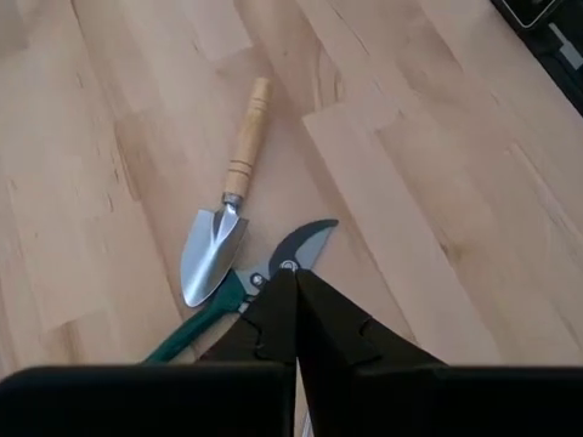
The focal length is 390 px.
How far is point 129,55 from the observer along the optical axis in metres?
0.329

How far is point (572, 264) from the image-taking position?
284 millimetres

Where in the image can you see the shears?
(256, 285)

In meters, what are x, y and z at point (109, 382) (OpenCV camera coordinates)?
(-0.016, 0.015, 0.034)

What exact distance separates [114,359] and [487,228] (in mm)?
275

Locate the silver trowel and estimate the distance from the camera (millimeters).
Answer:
[221,223], 277 millimeters

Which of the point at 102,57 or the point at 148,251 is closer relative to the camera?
the point at 148,251

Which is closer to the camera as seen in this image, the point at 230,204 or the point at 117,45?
the point at 230,204

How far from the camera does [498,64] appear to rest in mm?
334

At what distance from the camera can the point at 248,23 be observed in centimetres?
34.2

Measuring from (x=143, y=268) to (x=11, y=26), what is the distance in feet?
0.874

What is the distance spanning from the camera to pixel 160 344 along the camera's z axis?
10.12 inches

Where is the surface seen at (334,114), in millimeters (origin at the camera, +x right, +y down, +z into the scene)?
(33, -82, 316)

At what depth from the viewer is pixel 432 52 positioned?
33.7 cm

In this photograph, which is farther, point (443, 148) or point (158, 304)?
point (443, 148)

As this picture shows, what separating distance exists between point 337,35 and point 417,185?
0.485 feet

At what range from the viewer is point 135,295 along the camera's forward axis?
10.48 inches

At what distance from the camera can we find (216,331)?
0.855 feet
